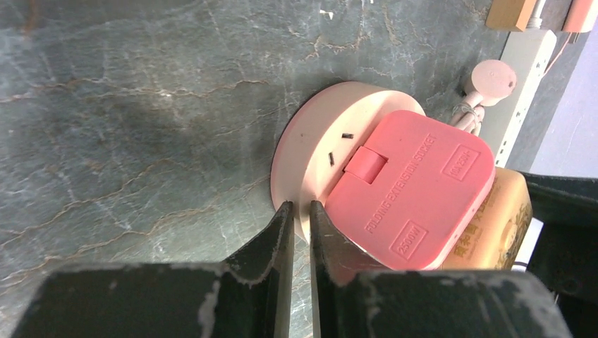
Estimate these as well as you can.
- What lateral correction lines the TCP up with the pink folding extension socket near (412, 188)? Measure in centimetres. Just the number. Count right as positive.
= 5.0
